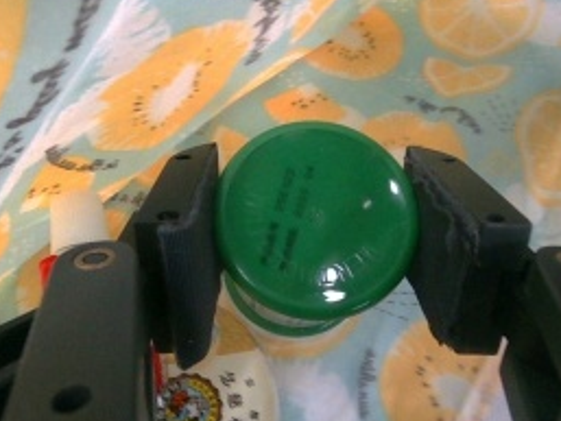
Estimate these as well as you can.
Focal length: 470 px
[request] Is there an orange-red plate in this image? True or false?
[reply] False
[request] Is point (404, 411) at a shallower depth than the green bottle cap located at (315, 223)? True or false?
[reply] False
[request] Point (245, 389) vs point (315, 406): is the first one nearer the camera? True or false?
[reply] True
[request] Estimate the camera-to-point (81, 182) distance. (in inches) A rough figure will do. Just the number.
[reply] 7
